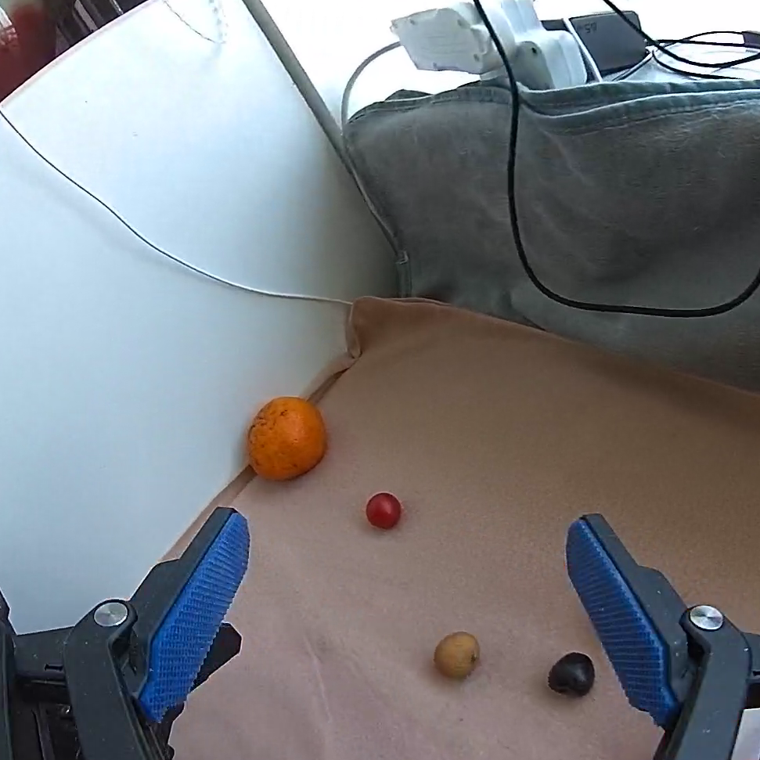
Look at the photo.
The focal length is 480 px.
1. Going left to right through the image, is the orange at (285, 434) the first of the tan round fruit at (459, 649) and the orange at (285, 434) you would count?
yes
2. If the image were flipped so that up becomes down, which side of the orange at (285, 434) would the tan round fruit at (459, 649) be on, right or left?
right
3. Would a stick that only spans the distance from the camera to the orange at (285, 434) be long enough to touch the tan round fruit at (459, 649) from the camera?
yes
